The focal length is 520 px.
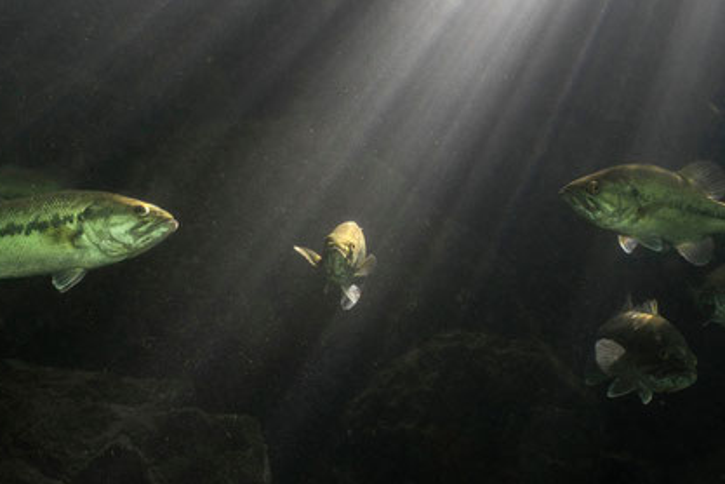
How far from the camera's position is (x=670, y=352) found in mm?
4601

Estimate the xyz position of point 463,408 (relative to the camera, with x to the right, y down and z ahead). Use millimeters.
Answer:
(998, 1672, 5680)

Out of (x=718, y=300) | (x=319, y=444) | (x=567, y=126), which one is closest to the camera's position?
(x=718, y=300)

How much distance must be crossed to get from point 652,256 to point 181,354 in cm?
705

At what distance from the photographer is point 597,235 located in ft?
28.3

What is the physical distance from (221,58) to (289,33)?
1432mm

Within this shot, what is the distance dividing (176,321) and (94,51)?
4604 millimetres

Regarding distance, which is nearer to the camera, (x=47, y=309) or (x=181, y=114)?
(x=47, y=309)

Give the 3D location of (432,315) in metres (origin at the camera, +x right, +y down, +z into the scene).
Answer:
(0.92, 0.99, 7.49)

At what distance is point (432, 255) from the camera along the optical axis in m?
7.80

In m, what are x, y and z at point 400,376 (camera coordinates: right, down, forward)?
(0.38, 1.44, 5.91)

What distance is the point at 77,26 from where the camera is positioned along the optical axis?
7.66m

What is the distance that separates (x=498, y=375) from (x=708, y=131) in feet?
23.6

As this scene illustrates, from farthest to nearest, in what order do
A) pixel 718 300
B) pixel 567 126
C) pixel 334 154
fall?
pixel 567 126
pixel 334 154
pixel 718 300

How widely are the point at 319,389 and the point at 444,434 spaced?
5.97 ft

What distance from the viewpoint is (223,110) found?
7470 mm

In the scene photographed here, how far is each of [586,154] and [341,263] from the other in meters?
6.35

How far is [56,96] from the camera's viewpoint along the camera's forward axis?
21.6 ft

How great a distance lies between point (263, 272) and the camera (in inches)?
255

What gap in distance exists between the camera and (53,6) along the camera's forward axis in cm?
773

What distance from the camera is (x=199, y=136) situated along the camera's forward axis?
6792 millimetres

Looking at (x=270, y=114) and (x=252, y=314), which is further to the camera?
(x=270, y=114)

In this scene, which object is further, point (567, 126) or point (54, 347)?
point (567, 126)
